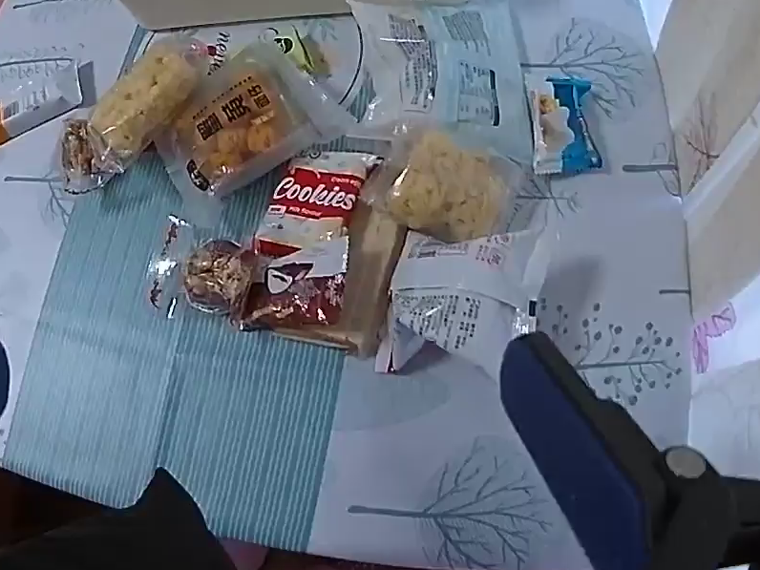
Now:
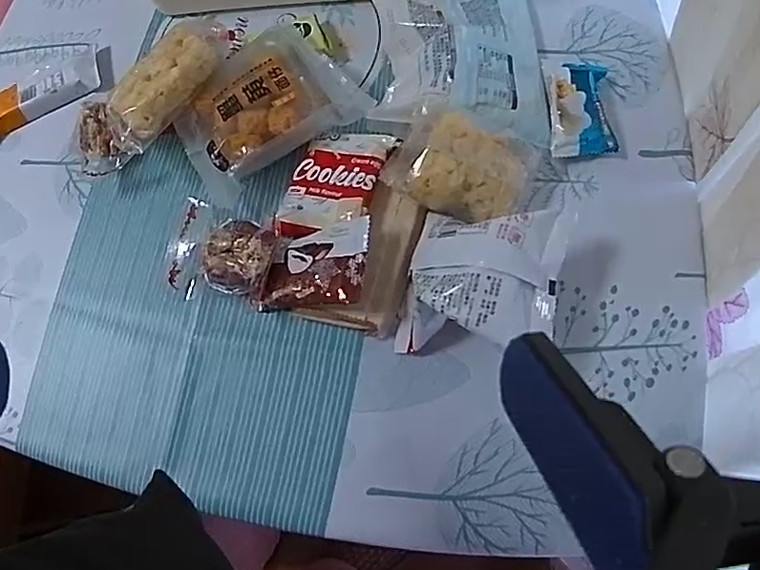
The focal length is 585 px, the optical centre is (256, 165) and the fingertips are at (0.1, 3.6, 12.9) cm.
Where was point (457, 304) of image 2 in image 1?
[436, 325]
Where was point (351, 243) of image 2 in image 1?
[331, 264]
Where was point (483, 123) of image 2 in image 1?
[464, 142]
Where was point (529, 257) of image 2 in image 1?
[509, 278]
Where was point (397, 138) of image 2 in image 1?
[378, 157]
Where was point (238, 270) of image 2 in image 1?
[218, 290]
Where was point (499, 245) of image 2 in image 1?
[479, 267]
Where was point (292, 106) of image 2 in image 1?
[272, 125]
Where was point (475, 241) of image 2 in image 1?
[455, 262]
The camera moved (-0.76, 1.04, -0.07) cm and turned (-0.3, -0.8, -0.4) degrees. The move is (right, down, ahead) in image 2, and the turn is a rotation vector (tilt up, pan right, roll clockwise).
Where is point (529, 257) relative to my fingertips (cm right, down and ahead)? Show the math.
Same point in image 1: (509, 278)
Lens distortion: too large to triangulate
Depth by eye ≈ 28.1 cm
Right of the camera ≈ 14.3 cm
Down from the camera ≈ 4.8 cm
Offset = (right, down, depth) - fingertips = (14.3, 4.8, 28.1) - (0.1, 3.6, 12.9) = (14.2, 1.2, 15.2) cm
Between the fingers? no
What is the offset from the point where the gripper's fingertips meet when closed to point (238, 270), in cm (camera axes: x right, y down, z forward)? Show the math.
Same point in image 1: (218, 290)
Lens distortion: too large to triangulate
Depth by eye ≈ 35.5 cm
Right of the camera = (x - centre x) × depth / focal length = (238 - 256) × 35.5 / 585 = -1.1 cm
Down from the camera = (y - centre y) × depth / focal length = (270 - 165) × 35.5 / 585 = 6.4 cm
Offset = (right, down, depth) - fingertips = (-1.1, 6.4, 35.5) - (0.1, 3.6, 12.9) = (-1.2, 2.8, 22.6) cm
Between the fingers? no
